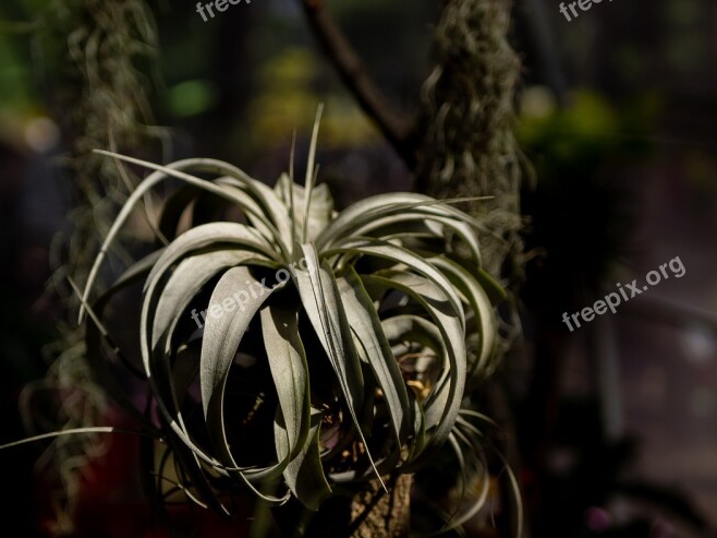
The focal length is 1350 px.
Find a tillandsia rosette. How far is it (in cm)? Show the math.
Pixel: (298, 333)
Opposite edges: (88, 330), (494, 333)
Size in pixels = sqrt((494 - 88)**2 + (333 - 330)**2) = 406 px
True size ~ 23.0 cm
Distance = focal length * true size / size in pixels = 1350 * 23.0 / 406 = 76.5 cm
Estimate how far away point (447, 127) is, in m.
0.909
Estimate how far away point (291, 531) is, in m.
0.816
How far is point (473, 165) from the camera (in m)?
0.893
